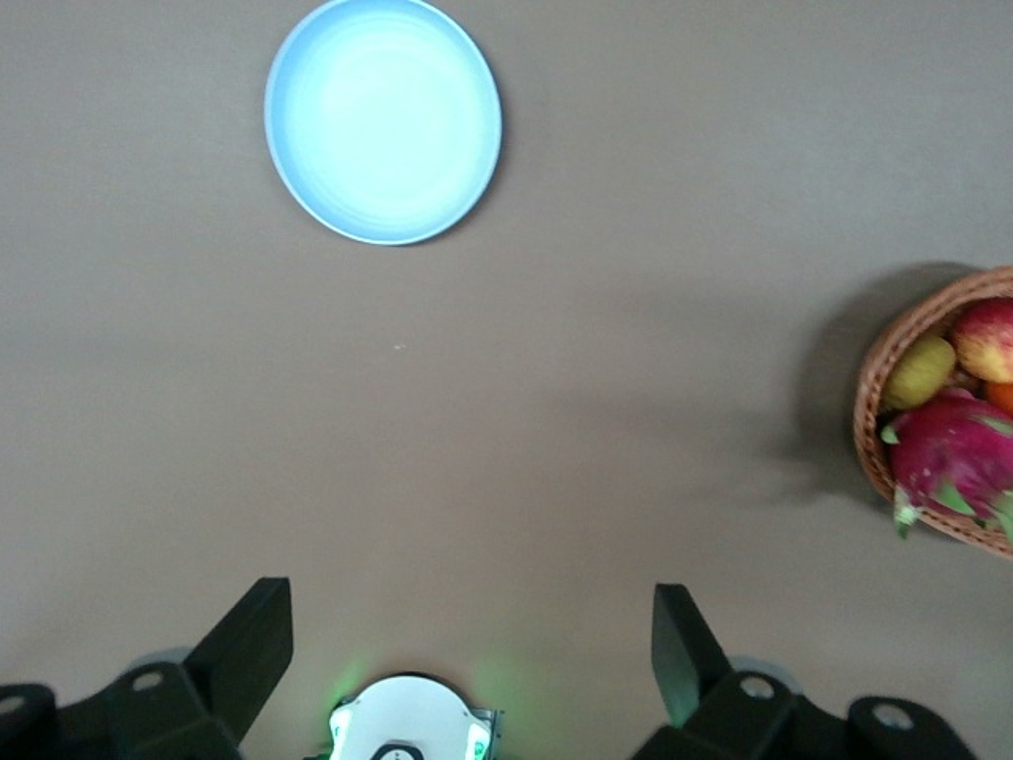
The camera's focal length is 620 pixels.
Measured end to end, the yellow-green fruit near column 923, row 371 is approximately 70 millimetres.
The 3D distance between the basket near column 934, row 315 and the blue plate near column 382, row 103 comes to 501 millimetres.
